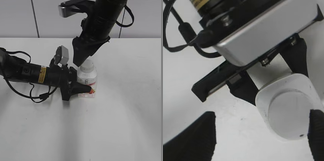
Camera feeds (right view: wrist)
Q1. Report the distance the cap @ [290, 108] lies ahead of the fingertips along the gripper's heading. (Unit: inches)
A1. Around 0.8 in to go.

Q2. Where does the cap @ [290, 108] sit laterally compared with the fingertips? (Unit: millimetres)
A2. Looks like 22 mm to the right.

